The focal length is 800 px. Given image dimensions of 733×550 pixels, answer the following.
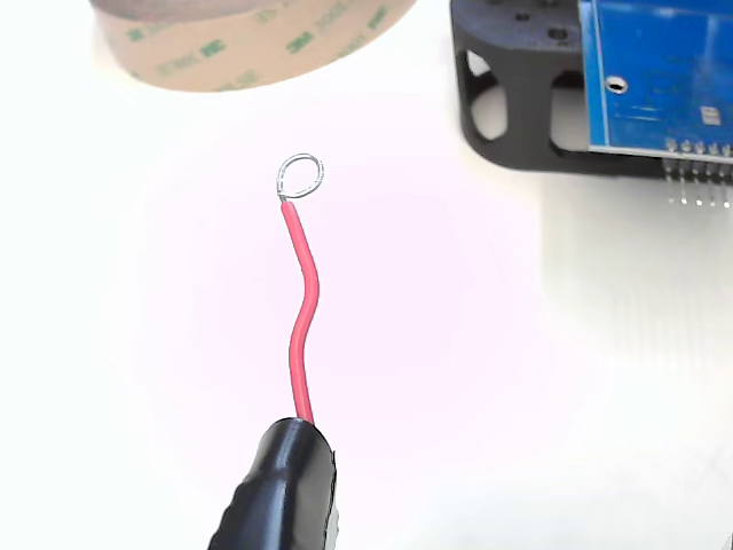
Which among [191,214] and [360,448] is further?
[191,214]

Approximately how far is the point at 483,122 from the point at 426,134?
28 mm

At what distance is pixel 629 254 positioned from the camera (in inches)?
12.57

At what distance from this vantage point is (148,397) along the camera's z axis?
0.314m

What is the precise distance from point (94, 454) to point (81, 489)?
0.056 ft

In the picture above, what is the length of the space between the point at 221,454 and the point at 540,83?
0.195 metres

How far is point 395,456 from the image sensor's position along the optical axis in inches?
11.29

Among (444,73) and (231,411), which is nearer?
(231,411)

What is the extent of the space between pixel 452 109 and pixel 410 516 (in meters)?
0.198

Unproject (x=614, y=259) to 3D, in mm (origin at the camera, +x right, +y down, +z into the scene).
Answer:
(95, -8, 319)

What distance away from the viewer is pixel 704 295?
0.997 feet

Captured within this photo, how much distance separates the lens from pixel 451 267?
32.8 centimetres

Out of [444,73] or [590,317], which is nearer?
[590,317]

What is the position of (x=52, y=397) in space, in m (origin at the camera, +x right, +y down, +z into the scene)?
(-0.150, 0.053, 0.320)

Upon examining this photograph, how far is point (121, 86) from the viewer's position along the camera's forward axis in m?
0.423

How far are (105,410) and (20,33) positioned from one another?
32.0 cm

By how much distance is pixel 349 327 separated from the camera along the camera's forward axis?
1.047 feet

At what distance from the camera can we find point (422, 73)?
0.393m

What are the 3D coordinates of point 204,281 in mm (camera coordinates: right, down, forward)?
(-81, 1, 341)

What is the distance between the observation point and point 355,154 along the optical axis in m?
0.369

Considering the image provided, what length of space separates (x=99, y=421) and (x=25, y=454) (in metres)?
0.041
